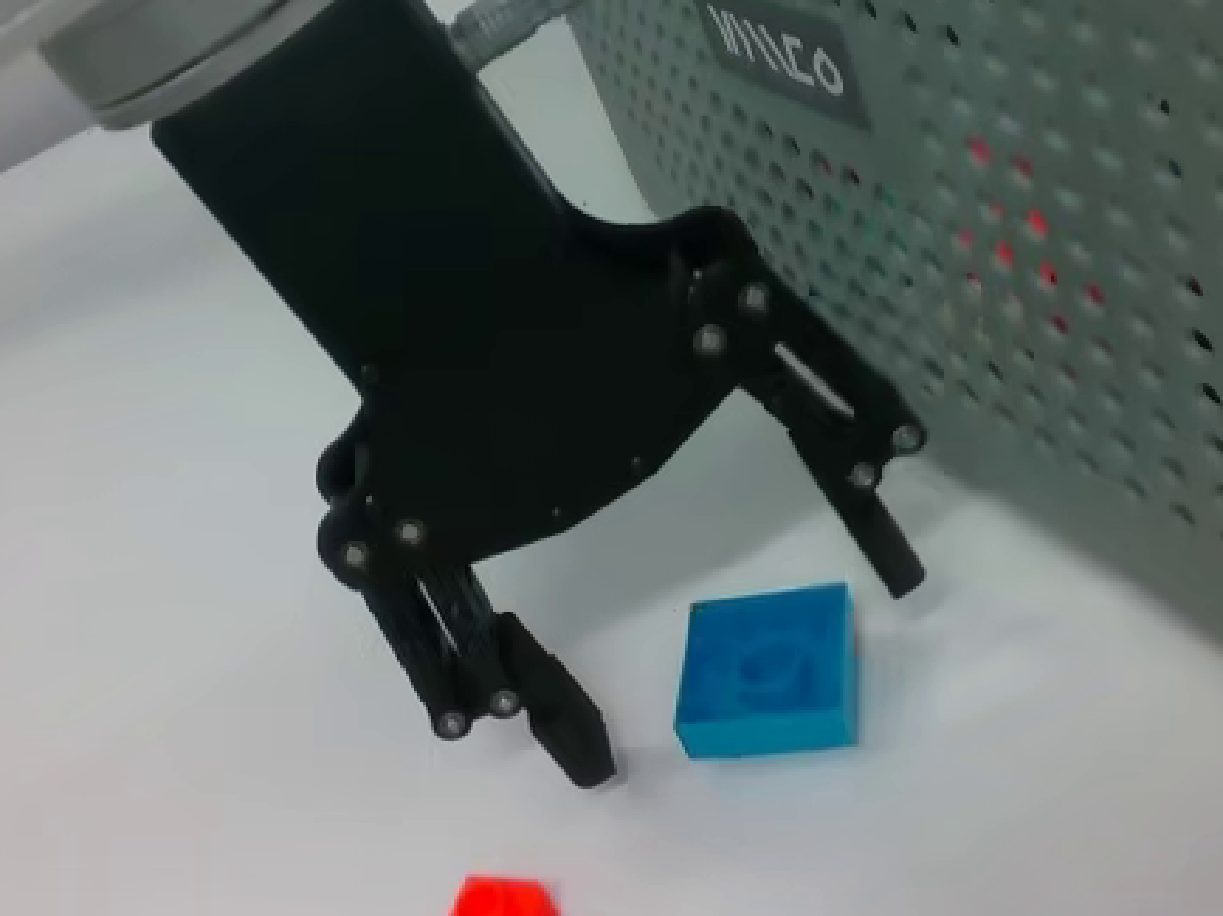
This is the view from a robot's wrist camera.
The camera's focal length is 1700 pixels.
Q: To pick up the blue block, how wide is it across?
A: 3.3 centimeters
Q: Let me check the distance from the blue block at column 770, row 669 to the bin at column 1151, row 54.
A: 14.7 centimeters
